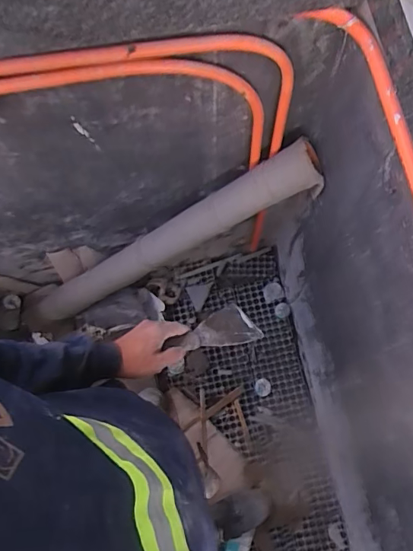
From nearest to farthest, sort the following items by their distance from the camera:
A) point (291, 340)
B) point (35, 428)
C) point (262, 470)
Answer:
point (35, 428)
point (262, 470)
point (291, 340)

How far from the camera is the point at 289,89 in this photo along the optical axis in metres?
0.89

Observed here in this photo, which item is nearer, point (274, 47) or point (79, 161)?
point (274, 47)

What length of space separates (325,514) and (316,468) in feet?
0.49

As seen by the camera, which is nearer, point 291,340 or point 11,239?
point 11,239

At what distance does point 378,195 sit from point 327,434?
0.92 meters

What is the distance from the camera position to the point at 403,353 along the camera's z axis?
0.74 metres

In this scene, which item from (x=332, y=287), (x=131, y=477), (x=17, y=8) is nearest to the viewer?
(x=131, y=477)

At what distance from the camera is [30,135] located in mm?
887

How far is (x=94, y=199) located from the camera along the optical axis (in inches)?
45.94

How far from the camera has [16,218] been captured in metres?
1.14

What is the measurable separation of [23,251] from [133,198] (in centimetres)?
37.2

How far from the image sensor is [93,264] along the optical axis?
1471 mm

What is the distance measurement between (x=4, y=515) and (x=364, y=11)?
80.1 cm

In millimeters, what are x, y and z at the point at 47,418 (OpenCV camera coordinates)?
(-104, 96, 297)

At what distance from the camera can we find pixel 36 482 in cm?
25.0

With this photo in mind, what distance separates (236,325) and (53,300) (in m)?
0.96

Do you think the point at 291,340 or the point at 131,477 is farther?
the point at 291,340

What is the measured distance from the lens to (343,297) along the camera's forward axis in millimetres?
1035

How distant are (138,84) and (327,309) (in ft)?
2.36

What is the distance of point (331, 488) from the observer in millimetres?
1361

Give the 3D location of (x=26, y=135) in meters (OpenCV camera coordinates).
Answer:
(-0.329, -0.249, 0.884)

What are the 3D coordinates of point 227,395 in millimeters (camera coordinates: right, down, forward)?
(75, 416, 1522)
